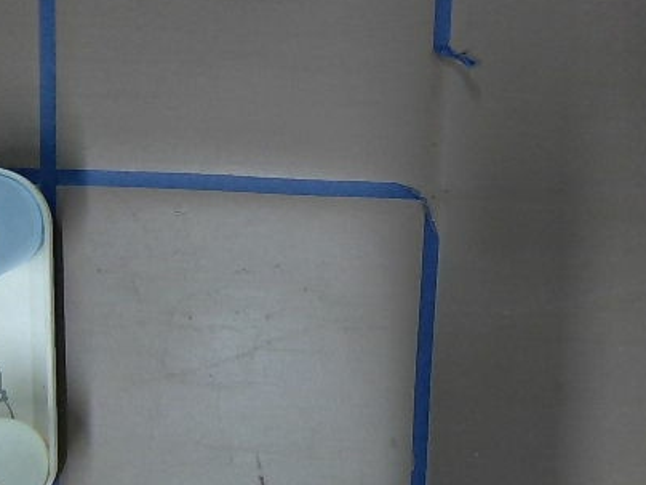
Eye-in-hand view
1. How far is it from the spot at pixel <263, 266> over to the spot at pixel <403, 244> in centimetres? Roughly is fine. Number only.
9
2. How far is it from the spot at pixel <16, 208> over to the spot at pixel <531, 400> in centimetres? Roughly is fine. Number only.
33
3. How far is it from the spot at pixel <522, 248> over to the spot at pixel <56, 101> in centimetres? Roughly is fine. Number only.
30
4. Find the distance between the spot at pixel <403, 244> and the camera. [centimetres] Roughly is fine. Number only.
46
